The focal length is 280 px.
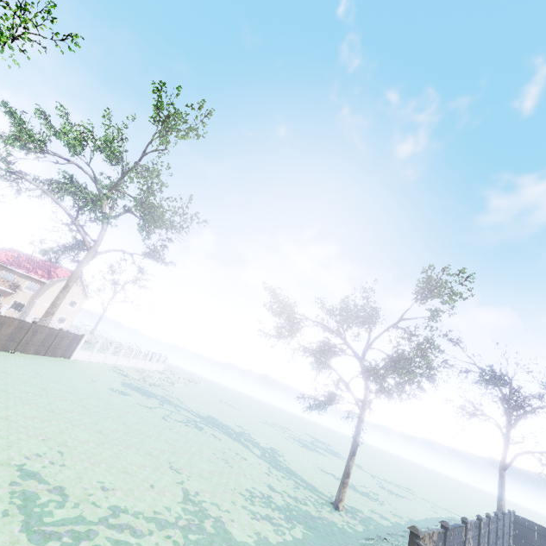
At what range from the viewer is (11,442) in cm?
907

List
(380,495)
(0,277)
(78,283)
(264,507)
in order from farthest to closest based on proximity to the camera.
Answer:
(78,283), (0,277), (380,495), (264,507)

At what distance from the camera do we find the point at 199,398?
36824mm

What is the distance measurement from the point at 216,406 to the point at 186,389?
765 cm

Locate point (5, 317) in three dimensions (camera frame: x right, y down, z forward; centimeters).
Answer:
(-1870, 319, 1928)

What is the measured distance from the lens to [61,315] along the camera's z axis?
44962 millimetres

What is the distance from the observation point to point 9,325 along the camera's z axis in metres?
19.8

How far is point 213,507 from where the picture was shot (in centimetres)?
1000

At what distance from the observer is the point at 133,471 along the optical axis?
10.3 meters

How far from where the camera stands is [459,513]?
92.8 feet

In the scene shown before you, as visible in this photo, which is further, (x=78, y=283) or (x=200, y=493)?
(x=78, y=283)

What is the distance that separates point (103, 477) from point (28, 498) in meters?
2.54

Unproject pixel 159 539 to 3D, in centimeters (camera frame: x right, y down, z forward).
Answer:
(-302, 710, 729)

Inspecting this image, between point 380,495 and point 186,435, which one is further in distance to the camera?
point 380,495

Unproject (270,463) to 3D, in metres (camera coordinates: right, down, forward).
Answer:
(-0.17, 13.28, 19.10)

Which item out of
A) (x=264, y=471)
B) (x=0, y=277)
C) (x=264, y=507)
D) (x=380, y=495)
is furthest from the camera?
(x=0, y=277)

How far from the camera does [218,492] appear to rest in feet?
37.4

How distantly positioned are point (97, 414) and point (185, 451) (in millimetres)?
5155

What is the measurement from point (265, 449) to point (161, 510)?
1582 centimetres

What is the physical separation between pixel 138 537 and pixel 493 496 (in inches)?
3970

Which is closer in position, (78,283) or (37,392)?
(37,392)

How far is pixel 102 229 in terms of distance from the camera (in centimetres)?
3756

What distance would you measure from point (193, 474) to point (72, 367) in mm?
17957
